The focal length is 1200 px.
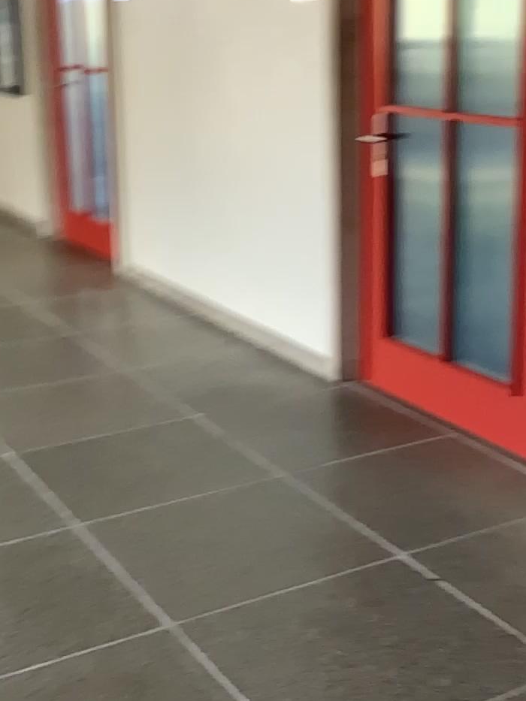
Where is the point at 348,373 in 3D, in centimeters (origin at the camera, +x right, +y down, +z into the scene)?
(34, 9, 475)

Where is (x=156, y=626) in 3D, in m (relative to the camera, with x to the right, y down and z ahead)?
(-0.26, 0.67, 2.99)

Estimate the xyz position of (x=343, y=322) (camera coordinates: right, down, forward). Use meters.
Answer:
(0.31, -0.11, 4.73)

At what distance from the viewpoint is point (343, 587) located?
3.16m

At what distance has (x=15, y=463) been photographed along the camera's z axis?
4.02 metres

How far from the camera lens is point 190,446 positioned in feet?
13.6

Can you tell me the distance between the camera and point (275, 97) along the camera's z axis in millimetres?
4923

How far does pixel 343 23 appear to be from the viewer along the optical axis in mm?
4475

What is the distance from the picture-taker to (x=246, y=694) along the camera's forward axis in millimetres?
2690

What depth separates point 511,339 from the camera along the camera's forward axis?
12.5ft

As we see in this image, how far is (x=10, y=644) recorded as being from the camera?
2.94 m

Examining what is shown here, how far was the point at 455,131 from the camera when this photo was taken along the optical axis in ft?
13.6
